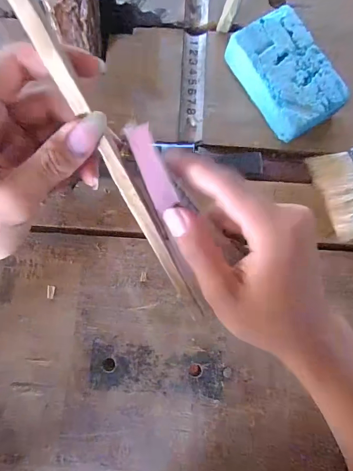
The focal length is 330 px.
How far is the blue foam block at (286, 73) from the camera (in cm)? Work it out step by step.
Edge pixels: (252, 22), (321, 124)
Real size: about 10.7 cm
Apparent size = sqrt((321 - 252)^2 + (124 - 22)^2) = 123 px
Depth = focal length * real size / apparent size = 330 * 10.7 / 123 = 28.7 cm
